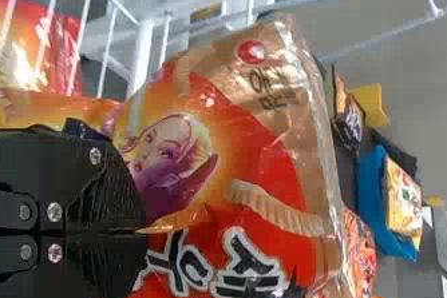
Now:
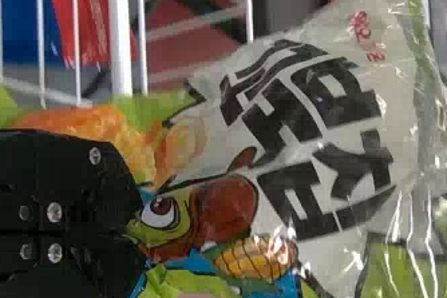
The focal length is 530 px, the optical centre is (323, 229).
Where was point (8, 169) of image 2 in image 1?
on the gripper
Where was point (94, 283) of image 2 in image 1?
on the gripper
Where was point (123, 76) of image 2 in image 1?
out of view
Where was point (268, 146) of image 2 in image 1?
out of view
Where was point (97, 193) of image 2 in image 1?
on the gripper
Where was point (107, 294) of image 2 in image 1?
on the gripper
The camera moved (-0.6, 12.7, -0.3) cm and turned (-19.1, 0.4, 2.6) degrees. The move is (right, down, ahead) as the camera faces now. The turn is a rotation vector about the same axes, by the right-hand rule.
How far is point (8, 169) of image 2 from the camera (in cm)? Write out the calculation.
Match in image 1: it moves with the camera, so can't triangulate
Depth ≈ 11.9 cm
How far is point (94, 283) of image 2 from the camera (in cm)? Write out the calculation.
Match in image 1: it moves with the camera, so can't triangulate
Depth ≈ 14.9 cm
